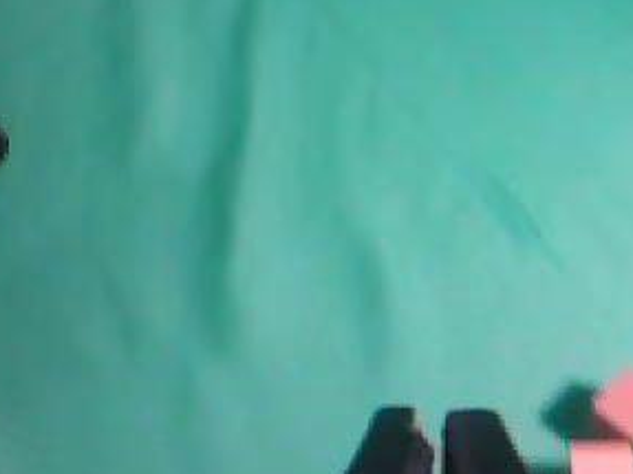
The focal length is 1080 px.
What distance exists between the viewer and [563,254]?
631mm

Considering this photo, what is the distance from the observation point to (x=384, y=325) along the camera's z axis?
0.617m

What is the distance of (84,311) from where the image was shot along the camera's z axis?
64.5 cm

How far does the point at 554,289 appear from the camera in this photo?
2.026 feet

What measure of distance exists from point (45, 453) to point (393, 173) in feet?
0.840

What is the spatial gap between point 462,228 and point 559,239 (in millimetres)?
59

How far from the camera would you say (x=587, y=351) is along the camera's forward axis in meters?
0.591

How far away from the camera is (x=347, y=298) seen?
24.77 inches

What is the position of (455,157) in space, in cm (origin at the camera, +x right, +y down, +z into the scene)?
(8.8, -5.1, 68.5)

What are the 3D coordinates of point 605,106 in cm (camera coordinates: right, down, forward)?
(19.1, -8.6, 69.8)

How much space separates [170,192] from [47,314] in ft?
0.339

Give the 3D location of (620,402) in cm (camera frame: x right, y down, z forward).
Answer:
(15.3, 8.4, 54.0)

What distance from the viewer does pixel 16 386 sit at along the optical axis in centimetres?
62.3

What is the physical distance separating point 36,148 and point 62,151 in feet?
0.058

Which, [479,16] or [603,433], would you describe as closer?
[603,433]

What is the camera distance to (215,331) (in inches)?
24.66

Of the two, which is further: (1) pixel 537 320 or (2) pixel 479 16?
(2) pixel 479 16

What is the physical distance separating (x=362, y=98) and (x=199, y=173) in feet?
0.391

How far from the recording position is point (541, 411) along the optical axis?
575mm

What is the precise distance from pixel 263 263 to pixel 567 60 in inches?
10.08
